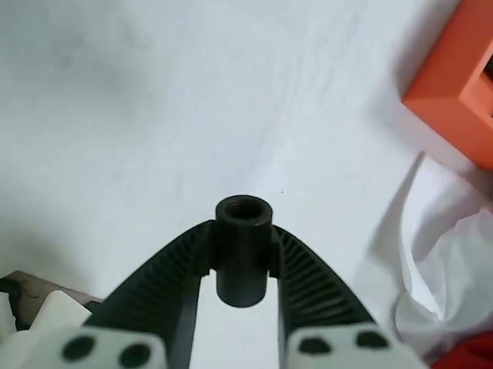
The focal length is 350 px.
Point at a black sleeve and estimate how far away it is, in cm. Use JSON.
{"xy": [244, 262], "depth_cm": 12.5}
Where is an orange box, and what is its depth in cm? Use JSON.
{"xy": [454, 92], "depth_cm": 21.2}
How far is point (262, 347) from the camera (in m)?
0.252
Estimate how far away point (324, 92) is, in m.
0.235
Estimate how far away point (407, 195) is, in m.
0.267
